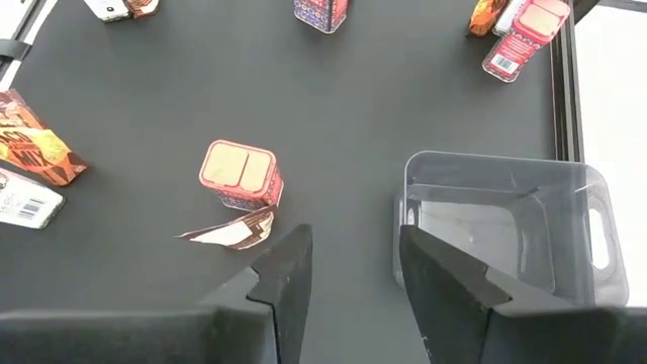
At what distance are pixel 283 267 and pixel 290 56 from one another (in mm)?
422

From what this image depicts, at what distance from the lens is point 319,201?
0.39 metres

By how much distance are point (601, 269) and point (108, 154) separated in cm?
54.0

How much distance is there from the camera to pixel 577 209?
0.34 meters

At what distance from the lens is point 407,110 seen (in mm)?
428

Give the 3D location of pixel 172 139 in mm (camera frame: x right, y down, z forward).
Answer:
(-188, -55, 406)

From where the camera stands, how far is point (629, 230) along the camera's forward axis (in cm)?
127.2

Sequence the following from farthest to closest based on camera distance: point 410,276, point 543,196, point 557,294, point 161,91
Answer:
point 161,91, point 543,196, point 557,294, point 410,276

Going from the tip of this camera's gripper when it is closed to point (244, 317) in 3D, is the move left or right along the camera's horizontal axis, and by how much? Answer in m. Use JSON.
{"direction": "left", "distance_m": 0.021}

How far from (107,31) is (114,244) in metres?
0.30

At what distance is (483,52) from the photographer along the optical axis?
0.46 meters

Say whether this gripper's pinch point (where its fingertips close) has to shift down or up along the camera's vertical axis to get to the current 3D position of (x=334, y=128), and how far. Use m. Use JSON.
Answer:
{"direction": "up", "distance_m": 0.087}

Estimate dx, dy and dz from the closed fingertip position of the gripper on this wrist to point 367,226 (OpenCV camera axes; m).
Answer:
(0.039, 0.031, 0.270)

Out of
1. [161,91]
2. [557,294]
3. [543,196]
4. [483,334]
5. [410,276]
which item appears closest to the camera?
[483,334]

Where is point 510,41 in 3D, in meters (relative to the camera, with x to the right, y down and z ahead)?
(0.223, -0.170, 0.391)

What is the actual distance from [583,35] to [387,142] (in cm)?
179.1

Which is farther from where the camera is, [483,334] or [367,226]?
[367,226]

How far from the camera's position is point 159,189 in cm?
38.5

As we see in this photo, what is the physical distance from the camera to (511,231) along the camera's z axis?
381 mm

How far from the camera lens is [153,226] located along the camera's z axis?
0.37m

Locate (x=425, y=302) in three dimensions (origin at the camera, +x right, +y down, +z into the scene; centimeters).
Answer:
(2.6, 3.1, 8.5)

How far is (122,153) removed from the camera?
398 mm

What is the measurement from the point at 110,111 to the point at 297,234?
1.391 feet

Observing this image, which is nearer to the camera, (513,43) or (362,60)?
(513,43)

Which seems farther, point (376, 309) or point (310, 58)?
point (310, 58)

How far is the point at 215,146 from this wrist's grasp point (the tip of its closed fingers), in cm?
24.0

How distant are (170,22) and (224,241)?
34.3cm
